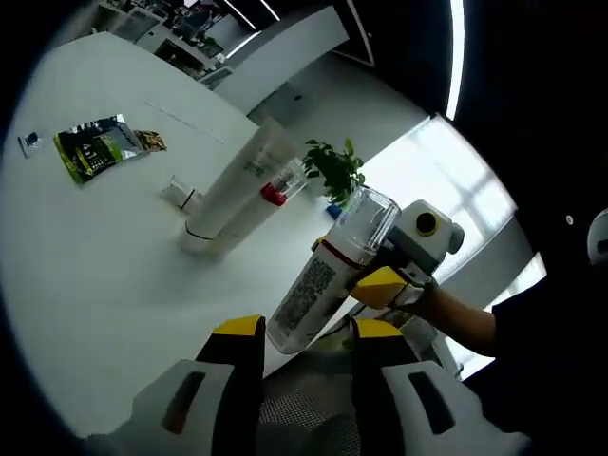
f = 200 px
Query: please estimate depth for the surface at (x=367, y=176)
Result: Somewhere near 250.0 cm.
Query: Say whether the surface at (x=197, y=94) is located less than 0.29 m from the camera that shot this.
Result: no
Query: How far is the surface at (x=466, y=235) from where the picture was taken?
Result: It's 186.3 cm away.
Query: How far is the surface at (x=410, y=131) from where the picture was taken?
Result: Maybe 227.8 cm.
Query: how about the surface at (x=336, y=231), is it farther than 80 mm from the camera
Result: yes
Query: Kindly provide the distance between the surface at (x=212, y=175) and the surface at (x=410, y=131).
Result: I'd say 277.5 cm.
